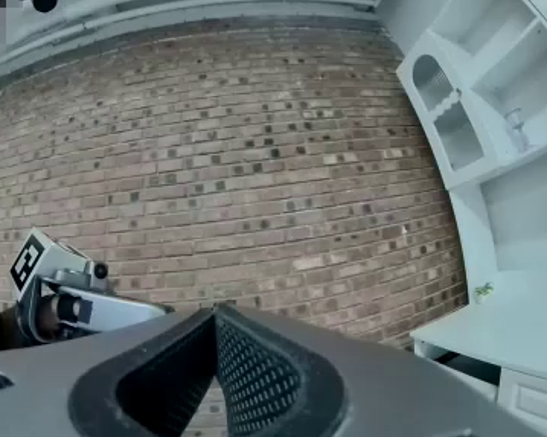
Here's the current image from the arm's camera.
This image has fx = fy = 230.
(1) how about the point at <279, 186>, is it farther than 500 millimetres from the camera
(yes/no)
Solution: yes
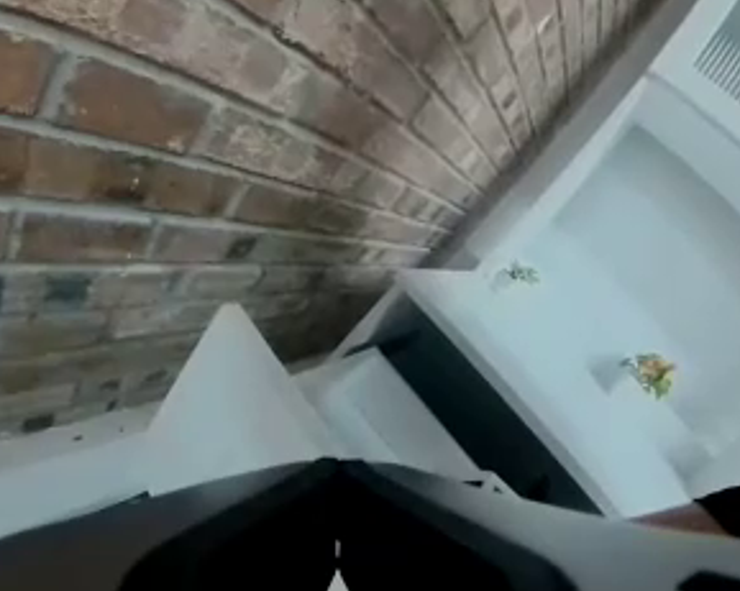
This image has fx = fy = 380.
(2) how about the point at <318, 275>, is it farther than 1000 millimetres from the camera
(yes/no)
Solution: no
